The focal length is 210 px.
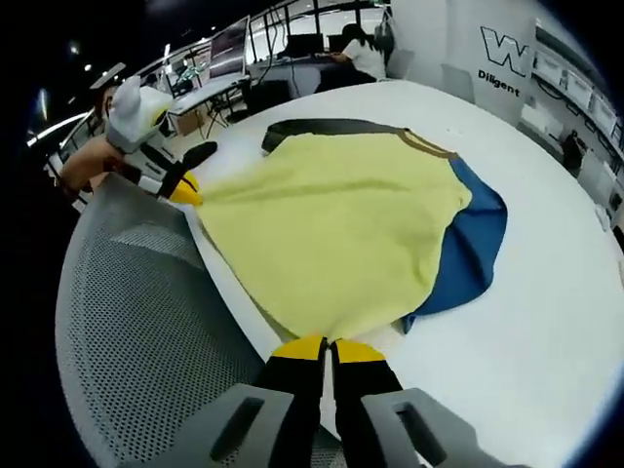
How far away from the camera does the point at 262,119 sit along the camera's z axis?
0.489 metres

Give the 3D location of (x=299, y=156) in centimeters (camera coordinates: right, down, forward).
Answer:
(-4.1, -15.1, 32.8)

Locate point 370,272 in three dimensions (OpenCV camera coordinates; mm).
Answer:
(47, 28, 201)

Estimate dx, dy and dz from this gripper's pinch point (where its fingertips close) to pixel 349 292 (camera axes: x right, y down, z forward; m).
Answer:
(0.013, -0.009, 0.064)

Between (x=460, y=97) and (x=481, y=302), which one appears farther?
(x=460, y=97)

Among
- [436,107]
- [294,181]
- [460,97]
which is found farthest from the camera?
[460,97]

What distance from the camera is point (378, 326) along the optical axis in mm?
166

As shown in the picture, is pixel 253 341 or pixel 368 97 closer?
pixel 253 341

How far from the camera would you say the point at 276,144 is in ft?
1.115

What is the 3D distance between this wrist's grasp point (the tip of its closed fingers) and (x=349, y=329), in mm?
39

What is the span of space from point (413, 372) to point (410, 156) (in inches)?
12.75

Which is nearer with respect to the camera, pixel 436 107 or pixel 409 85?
pixel 436 107

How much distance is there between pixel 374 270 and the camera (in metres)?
0.202

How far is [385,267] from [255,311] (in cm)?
13.9

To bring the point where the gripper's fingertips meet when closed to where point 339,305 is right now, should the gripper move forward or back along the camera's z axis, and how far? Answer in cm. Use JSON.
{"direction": "forward", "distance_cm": 5.9}

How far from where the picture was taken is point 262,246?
0.767ft

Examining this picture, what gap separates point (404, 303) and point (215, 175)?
37.9cm

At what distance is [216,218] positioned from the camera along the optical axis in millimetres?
265

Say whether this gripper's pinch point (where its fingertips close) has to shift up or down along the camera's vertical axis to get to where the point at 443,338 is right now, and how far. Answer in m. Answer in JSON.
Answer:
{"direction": "down", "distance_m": 0.035}

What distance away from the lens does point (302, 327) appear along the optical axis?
7.09 inches

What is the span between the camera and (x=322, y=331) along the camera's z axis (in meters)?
0.173

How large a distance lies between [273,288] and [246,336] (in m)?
0.061

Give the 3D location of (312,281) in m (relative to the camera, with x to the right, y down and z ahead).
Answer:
(-0.011, 0.036, 0.203)

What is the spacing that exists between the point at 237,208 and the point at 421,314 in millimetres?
268

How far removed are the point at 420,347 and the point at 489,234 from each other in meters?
0.182

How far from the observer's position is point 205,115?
9.864ft

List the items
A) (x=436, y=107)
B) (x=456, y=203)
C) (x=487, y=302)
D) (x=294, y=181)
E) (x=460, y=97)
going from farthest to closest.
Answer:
(x=460, y=97) → (x=436, y=107) → (x=294, y=181) → (x=456, y=203) → (x=487, y=302)
